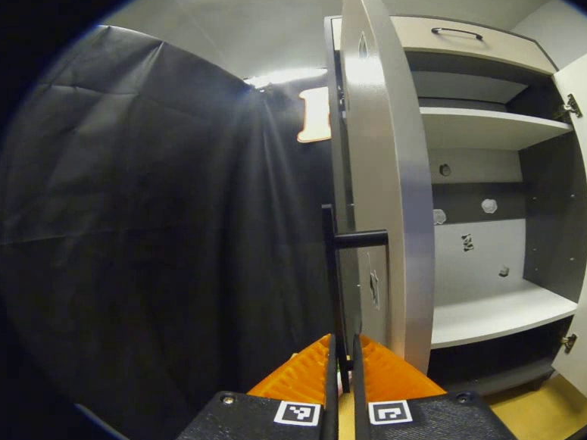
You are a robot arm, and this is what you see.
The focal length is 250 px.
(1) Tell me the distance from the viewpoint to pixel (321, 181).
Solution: Roughly 103.1 centimetres.
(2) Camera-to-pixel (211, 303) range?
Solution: Roughly 68.8 centimetres.
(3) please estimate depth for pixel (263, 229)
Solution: Roughly 98.4 centimetres.
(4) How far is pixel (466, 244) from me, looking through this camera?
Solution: Roughly 50.6 centimetres.
